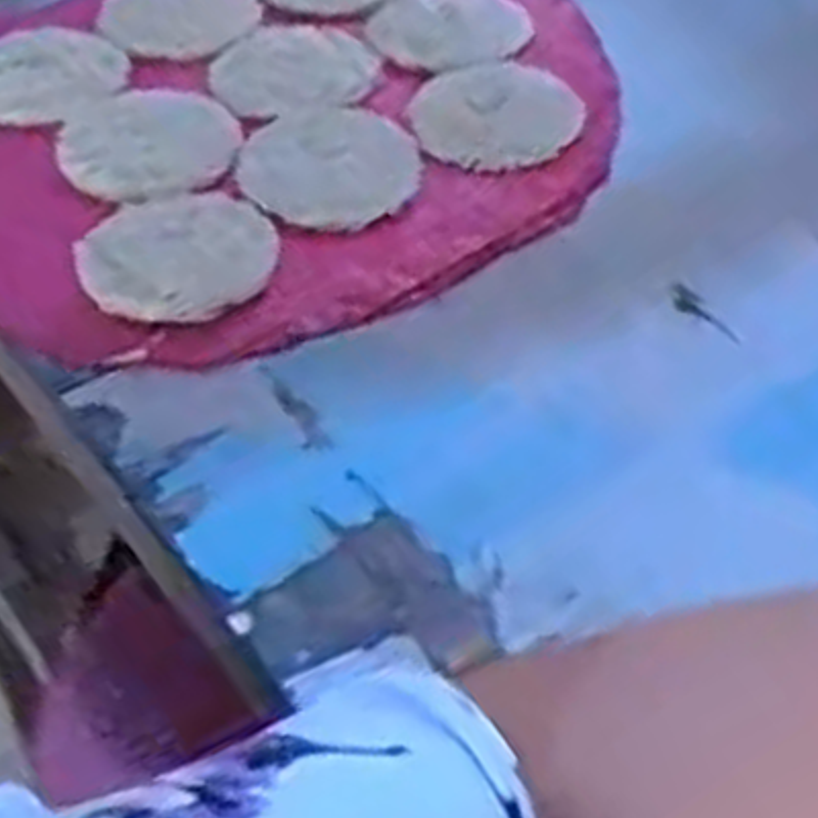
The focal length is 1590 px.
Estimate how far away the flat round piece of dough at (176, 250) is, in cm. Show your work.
Endpoints: (75, 273), (281, 243)
True size ~ 8.8 cm
Apparent size = sqrt((281 - 75)**2 + (273 - 243)**2) = 208 px
Distance from the camera = focal length * true size / apparent size = 1590 * 8.8 / 208 = 67.3 cm
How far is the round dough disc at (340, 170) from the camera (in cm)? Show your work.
Endpoints: (235, 169), (423, 169)
True size ~ 8.7 cm
Apparent size = 423 - 235 = 188 px
Distance from the camera = focal length * true size / apparent size = 1590 * 8.7 / 188 = 73.6 cm
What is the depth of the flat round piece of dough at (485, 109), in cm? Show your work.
Endpoints: (412, 132), (585, 105)
True size ~ 8.5 cm
Apparent size = sqrt((585 - 412)**2 + (132 - 105)**2) = 175 px
Distance from the camera = focal length * true size / apparent size = 1590 * 8.5 / 175 = 77.2 cm
